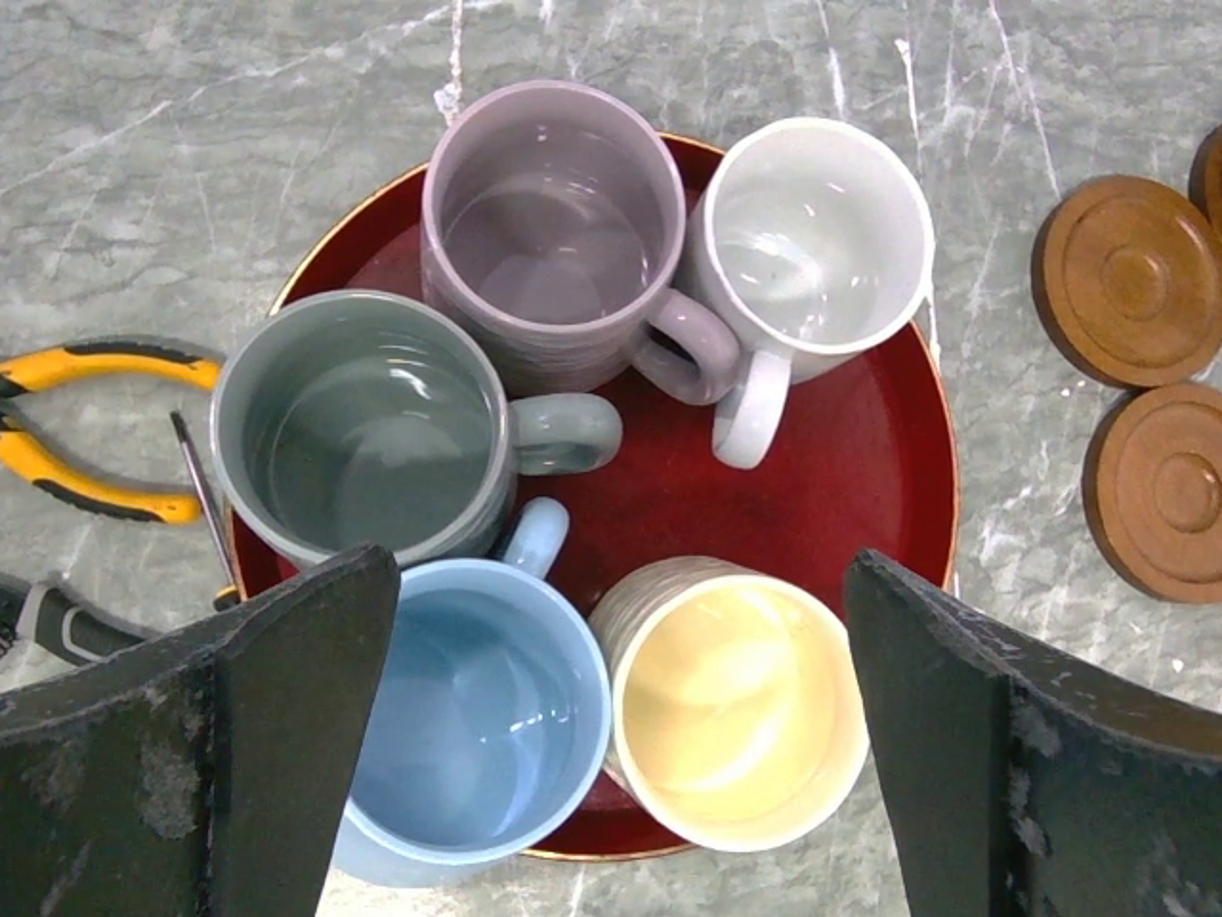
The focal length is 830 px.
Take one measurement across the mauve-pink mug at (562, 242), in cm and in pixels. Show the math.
True size: about 8.8 cm
Opposite edges: (421, 242), (684, 242)
Apparent size = 684 - 421 = 263 px
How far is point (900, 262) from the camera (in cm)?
31.3
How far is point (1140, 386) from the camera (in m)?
0.408
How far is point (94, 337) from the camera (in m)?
0.331
